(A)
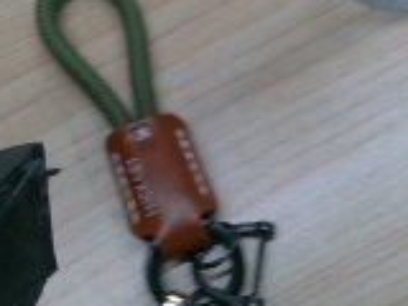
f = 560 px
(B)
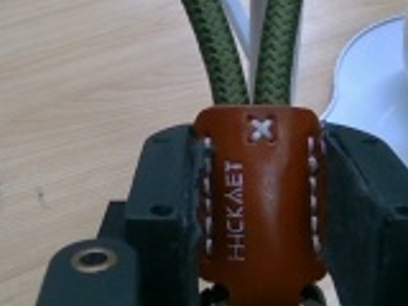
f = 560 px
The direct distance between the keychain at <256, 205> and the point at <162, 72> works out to 27.3 cm.
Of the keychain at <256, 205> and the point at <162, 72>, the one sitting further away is the point at <162, 72>.
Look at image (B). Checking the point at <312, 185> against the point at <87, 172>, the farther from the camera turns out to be the point at <87, 172>.
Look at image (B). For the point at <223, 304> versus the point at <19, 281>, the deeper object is the point at <19, 281>.
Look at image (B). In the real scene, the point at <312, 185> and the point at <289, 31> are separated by 3.0 cm, point to point.
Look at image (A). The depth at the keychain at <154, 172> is 15.3 cm.
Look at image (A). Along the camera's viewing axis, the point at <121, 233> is 16.1 cm out.
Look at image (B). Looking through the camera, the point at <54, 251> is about 26.9 cm away.
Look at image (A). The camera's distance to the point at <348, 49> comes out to 17.3 cm.
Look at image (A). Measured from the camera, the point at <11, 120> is 17.6 cm away.
